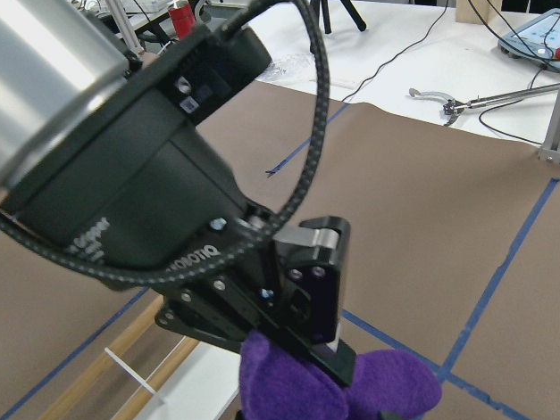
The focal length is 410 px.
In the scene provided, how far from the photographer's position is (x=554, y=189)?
0.584 meters

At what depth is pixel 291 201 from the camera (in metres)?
0.144

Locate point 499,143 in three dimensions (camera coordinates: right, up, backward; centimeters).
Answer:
(35.9, 11.0, -67.3)

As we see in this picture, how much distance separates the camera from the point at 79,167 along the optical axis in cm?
14.2

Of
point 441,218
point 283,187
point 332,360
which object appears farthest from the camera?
point 283,187

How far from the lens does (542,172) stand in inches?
23.98

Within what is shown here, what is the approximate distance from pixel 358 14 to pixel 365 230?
958 millimetres

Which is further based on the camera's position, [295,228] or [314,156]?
[295,228]

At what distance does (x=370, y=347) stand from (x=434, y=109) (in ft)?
2.151

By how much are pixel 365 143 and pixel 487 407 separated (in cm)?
46.9

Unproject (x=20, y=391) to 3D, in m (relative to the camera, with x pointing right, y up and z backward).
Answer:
(-0.348, -0.245, -0.554)

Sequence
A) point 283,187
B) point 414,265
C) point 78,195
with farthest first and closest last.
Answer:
1. point 283,187
2. point 414,265
3. point 78,195

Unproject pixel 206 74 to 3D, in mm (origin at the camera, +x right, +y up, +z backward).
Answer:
(-28, 52, -158)

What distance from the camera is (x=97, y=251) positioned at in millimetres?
153

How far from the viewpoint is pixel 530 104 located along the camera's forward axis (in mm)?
882

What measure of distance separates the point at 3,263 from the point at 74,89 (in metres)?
0.765

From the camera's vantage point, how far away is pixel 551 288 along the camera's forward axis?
0.486 metres

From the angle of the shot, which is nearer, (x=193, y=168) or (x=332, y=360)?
(x=193, y=168)

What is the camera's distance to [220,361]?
519 mm

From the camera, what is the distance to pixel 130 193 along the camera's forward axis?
148 millimetres

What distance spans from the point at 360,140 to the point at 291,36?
791mm

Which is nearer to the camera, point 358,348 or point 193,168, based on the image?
point 193,168

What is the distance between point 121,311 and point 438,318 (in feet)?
1.443
